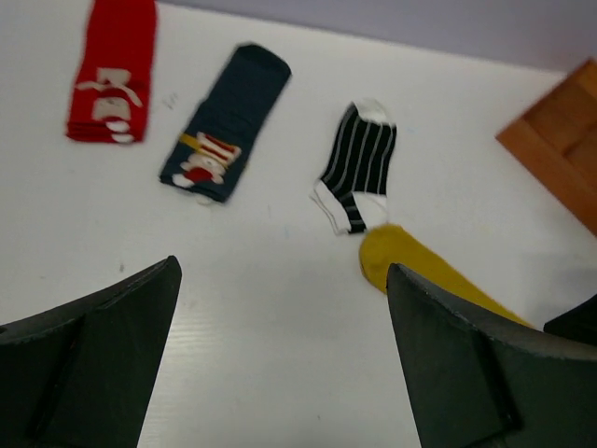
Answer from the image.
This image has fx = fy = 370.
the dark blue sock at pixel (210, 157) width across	0.079 metres
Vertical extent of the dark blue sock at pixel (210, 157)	0.017 metres
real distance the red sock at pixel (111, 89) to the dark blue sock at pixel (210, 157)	0.143 metres
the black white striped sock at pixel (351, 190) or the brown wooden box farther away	the brown wooden box
